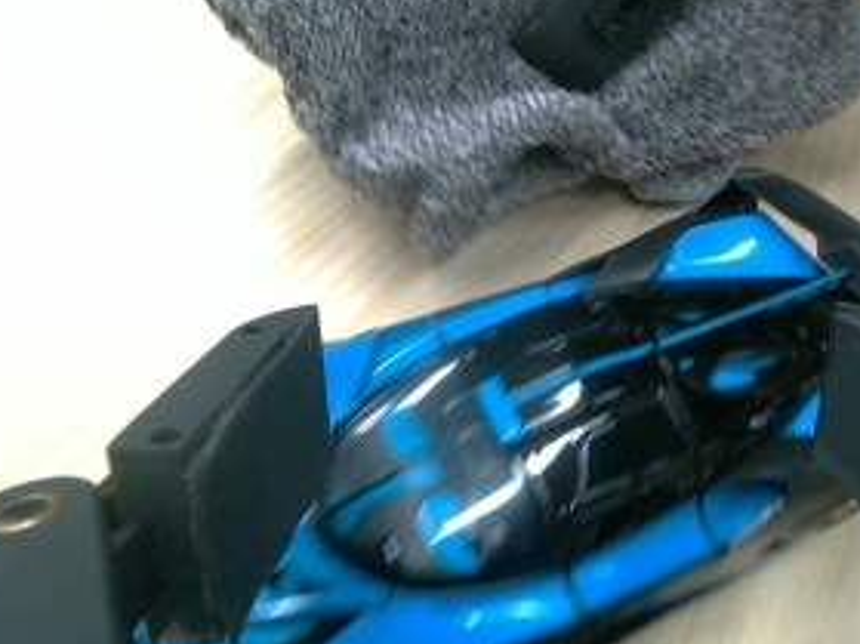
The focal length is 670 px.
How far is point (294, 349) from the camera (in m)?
0.081
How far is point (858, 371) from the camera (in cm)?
8.3
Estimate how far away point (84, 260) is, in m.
0.169
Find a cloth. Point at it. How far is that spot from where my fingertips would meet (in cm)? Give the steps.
Where the fingertips would meet: pixel (565, 346), depth ≈ 11.4 cm
Cloth: pixel (380, 16), depth ≈ 14.5 cm
Ahead = object depth - fingertip depth = 14.5 - 11.4 = 3.1 cm
Right of the fingertips ≈ -3.8 cm
Down from the fingertips ≈ -7.0 cm
Distance = √(ahead² + right² + down²) = √(3.1² + (-3.8)² + (-7.0)²) = 8.5 cm
